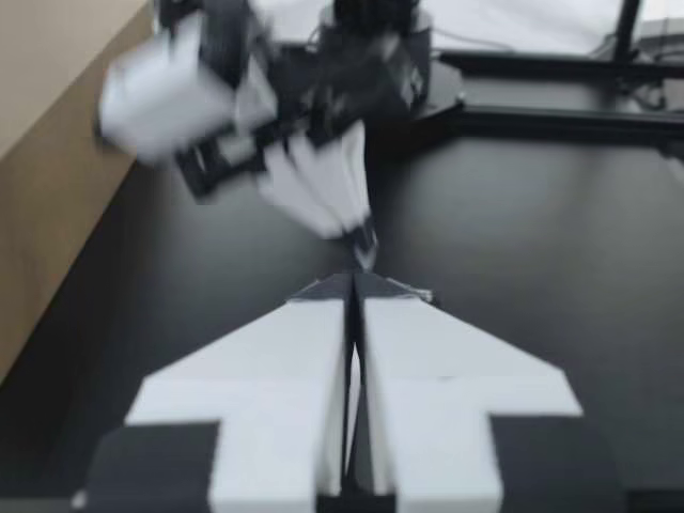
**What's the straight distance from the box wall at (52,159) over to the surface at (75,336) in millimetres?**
around 124 mm

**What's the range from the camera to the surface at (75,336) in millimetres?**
around 463 mm

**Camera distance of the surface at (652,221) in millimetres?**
around 600 mm

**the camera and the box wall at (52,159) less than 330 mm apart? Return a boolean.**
false

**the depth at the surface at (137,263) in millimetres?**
around 526 mm

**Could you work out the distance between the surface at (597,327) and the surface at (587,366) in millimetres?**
around 42 mm

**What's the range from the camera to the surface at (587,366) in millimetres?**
around 458 mm

